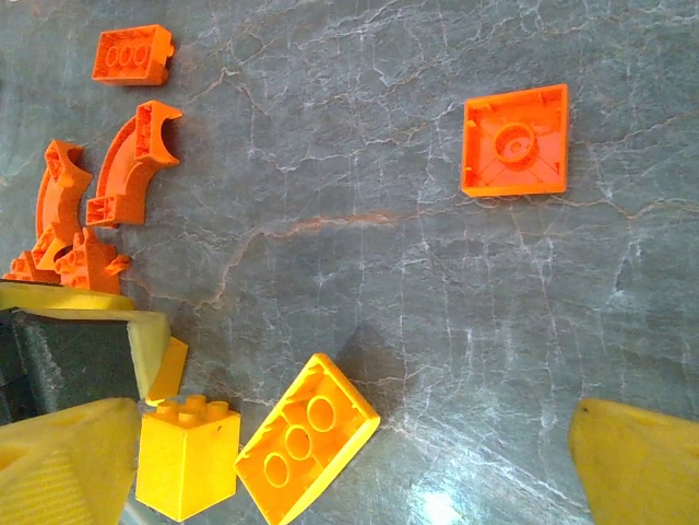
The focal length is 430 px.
Would a sideways shift to the camera's right take the gripper away from or toward the orange square at 516,131?
A) away from B) toward
B) toward
If the yellow brick at 188,454 stays put and the orange square at 516,131 is nudged so they touch, which way is the orange square at 516,131 nudged, right or left, as the camera sees it?
A) left B) right
A) left
